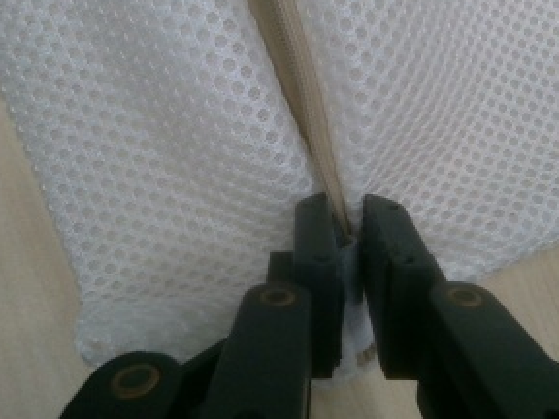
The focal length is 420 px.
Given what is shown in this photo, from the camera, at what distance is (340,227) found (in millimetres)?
96

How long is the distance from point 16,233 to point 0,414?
46mm

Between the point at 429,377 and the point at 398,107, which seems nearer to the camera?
the point at 429,377

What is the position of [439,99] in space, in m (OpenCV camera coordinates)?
(0.037, -0.026, 0.096)

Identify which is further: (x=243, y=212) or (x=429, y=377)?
(x=243, y=212)

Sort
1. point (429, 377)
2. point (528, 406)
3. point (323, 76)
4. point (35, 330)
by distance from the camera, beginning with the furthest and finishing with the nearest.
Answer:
point (35, 330) → point (323, 76) → point (429, 377) → point (528, 406)

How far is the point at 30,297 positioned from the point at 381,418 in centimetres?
9.3

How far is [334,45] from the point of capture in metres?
0.088

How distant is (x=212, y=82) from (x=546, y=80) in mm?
81

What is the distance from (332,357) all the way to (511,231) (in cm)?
5.7

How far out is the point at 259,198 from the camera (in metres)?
0.095

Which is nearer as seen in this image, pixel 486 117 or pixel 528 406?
pixel 528 406

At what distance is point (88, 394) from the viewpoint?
0.054m

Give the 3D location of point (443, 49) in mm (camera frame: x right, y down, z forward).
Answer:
(38, -37, 95)

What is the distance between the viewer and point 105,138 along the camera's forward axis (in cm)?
9.2

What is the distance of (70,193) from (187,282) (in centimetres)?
3.1

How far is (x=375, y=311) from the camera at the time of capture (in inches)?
3.08

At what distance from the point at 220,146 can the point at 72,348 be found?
0.059 metres

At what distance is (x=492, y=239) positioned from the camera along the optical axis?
0.098m

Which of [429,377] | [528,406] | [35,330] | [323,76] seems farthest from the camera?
[35,330]

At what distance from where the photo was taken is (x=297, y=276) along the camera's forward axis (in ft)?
0.234

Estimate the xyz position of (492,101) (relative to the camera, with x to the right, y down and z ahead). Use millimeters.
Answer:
(52, -26, 99)

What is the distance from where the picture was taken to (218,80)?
88 millimetres
